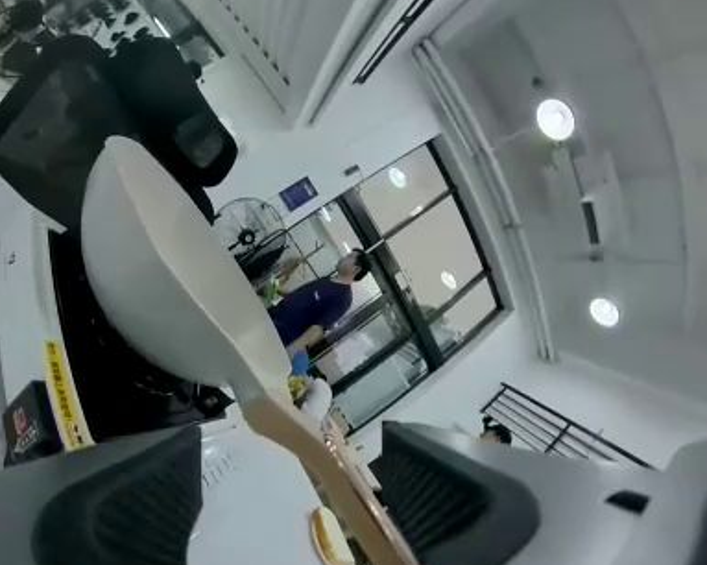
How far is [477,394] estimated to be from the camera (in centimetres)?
511.3

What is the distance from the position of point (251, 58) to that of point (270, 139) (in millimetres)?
1170

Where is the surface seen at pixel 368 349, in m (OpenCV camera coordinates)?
(0.256, 1.093, 4.513)

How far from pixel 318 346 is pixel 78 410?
162.91 inches

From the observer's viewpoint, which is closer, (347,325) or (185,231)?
(185,231)

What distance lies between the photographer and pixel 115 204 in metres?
0.144

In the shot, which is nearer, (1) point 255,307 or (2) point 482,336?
(1) point 255,307

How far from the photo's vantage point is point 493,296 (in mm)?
5485

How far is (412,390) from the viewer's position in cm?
486.5

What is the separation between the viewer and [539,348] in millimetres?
5433

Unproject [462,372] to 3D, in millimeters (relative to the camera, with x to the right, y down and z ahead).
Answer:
(2000, 1590, 4909)

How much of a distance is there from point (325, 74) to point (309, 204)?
161.6cm

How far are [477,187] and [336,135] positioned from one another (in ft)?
8.059

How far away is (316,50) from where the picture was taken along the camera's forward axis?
1953mm

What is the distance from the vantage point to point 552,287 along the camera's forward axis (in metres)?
4.838

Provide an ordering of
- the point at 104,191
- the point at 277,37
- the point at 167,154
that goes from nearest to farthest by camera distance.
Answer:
the point at 104,191 < the point at 167,154 < the point at 277,37

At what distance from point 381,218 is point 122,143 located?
13.898 ft

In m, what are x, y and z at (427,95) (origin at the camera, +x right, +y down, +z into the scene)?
(1.251, -2.933, 4.012)

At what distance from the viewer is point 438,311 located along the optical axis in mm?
4980

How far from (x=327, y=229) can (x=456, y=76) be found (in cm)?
315.7

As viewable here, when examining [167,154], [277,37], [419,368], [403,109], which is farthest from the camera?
[419,368]

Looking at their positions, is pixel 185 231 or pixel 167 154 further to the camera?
pixel 167 154

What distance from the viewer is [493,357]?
5163 mm
